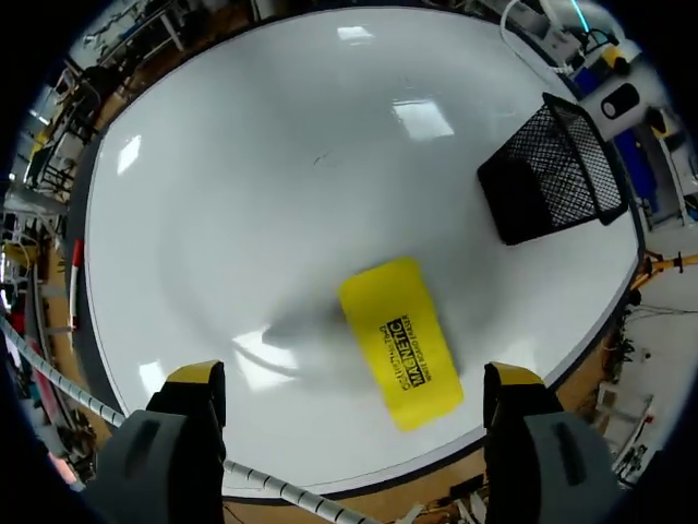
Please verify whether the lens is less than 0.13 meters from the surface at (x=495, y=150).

no

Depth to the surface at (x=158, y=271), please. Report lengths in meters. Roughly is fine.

The depth is 0.15 meters.

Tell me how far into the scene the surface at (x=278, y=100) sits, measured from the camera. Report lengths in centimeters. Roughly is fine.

The depth is 17 centimeters.

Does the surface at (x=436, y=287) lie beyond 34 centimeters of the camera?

no

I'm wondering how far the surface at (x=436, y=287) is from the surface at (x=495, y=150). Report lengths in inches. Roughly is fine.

The distance is about 6 inches.

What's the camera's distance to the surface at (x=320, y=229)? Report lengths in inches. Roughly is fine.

Estimated at 6 inches.

